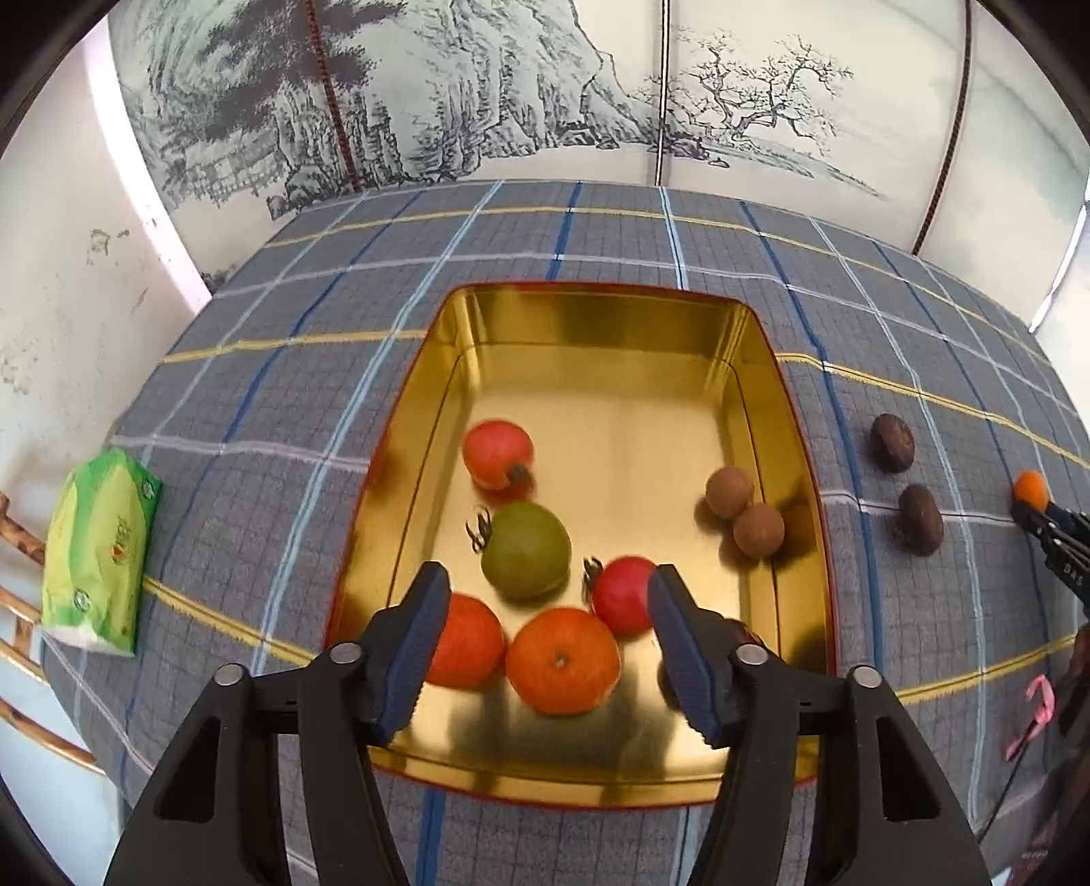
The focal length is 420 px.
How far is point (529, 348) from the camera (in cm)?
25.6
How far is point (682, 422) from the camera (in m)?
0.223
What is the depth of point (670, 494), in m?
0.200
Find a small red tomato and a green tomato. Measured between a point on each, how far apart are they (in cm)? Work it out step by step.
Small red tomato: pixel (624, 593), depth ≈ 14.8 cm
Green tomato: pixel (526, 559), depth ≈ 15.4 cm
Offset across the image ≈ 3.8 cm
Depth offset = 15.4 - 14.8 = 0.6 cm
Straight-line distance = sqrt(offset across the image^2 + depth offset^2) = sqrt(3.8^2 + 0.6^2) = 3.8 cm
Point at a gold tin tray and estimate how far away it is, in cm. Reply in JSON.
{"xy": [600, 328], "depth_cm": 24.1}
